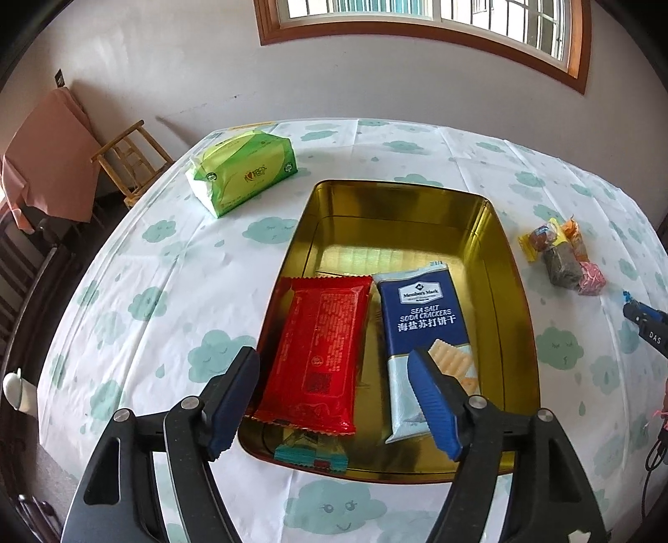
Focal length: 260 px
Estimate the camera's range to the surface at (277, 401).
13.8 centimeters
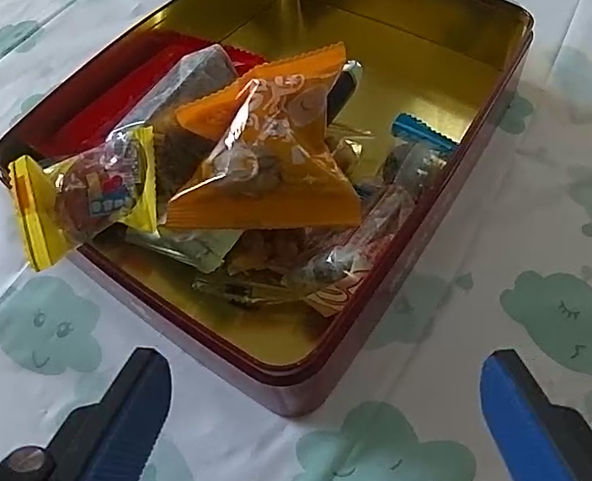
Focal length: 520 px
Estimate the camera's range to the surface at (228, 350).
15.3 centimeters
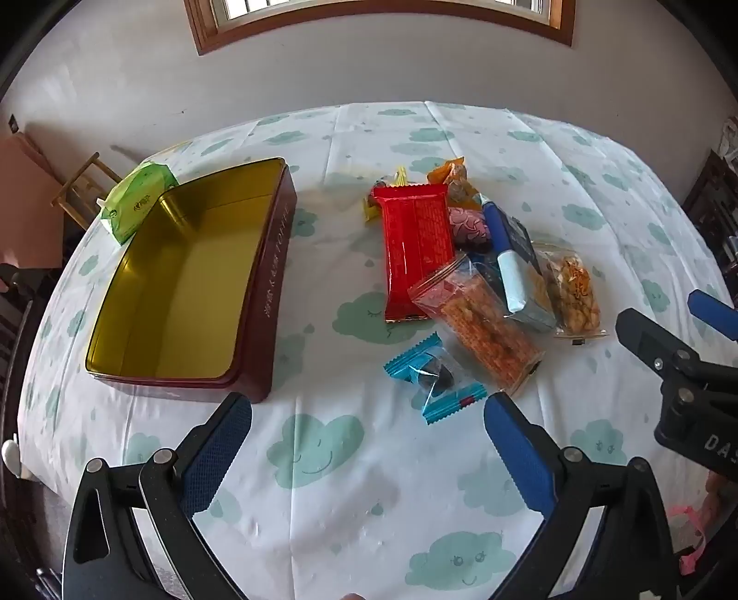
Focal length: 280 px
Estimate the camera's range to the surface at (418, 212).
20.8 centimeters
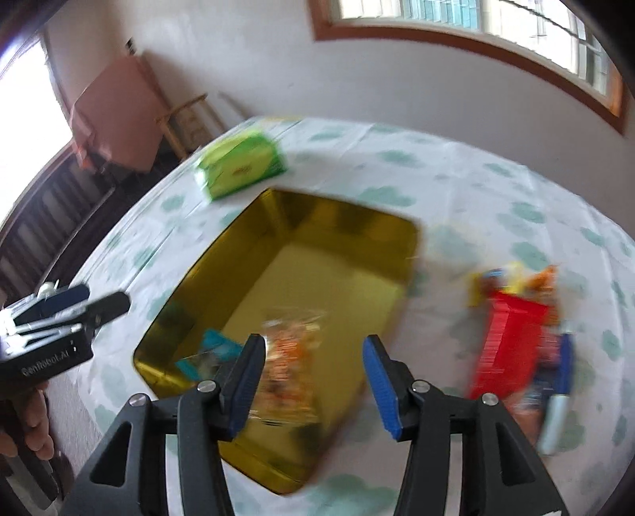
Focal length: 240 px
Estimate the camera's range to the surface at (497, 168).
32.0 centimeters
